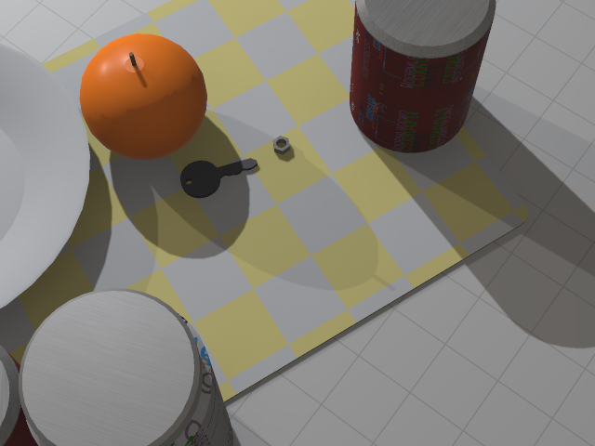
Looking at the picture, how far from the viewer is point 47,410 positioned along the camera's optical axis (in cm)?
38.3

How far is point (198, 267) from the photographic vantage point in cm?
56.6

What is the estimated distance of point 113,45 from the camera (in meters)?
0.556

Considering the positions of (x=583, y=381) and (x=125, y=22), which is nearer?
(x=583, y=381)

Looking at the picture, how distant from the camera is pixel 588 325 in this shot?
1.802ft

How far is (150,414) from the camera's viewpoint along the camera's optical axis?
1.251 feet

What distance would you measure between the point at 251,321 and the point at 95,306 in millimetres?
163

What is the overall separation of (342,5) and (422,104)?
0.136m

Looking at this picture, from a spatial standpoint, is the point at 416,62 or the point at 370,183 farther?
the point at 370,183

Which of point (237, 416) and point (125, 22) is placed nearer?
point (237, 416)

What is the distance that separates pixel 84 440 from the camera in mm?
377

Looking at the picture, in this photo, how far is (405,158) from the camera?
59.4 centimetres

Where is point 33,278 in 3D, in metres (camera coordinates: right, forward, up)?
(-0.147, 0.539, -0.031)

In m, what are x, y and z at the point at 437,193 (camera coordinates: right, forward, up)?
(0.084, 0.583, 0.018)

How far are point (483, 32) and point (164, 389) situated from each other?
25.2 cm

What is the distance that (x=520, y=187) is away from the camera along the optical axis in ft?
1.925

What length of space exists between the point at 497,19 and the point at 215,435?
34.9cm

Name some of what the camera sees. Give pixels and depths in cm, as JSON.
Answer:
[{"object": "jar", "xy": [121, 376], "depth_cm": 38.8}, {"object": "can", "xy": [416, 69], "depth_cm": 50.8}]
